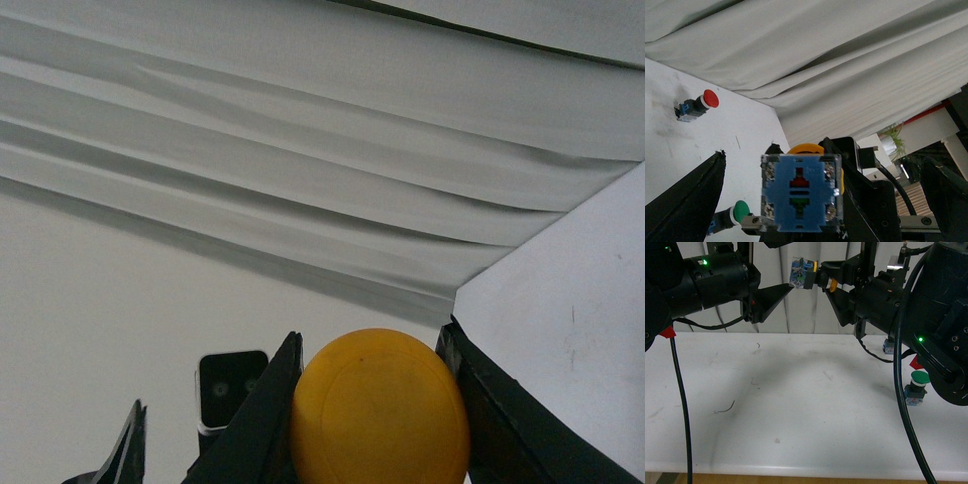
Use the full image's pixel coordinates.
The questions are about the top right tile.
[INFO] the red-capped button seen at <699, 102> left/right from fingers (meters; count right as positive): -0.193
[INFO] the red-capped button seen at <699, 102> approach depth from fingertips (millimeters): 297
